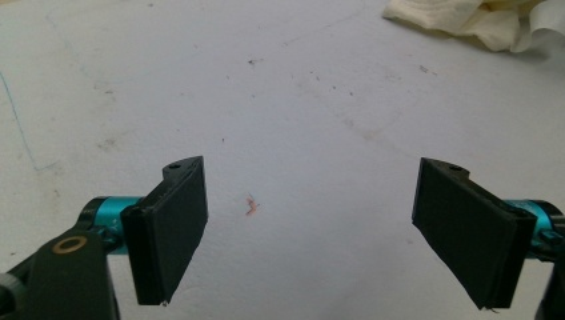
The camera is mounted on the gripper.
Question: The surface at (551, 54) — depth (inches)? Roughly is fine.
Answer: 10

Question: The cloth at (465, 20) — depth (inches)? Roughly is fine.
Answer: 11

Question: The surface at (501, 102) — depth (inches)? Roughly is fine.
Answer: 9

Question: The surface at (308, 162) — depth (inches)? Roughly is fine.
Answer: 7

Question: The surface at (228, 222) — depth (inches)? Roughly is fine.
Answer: 6

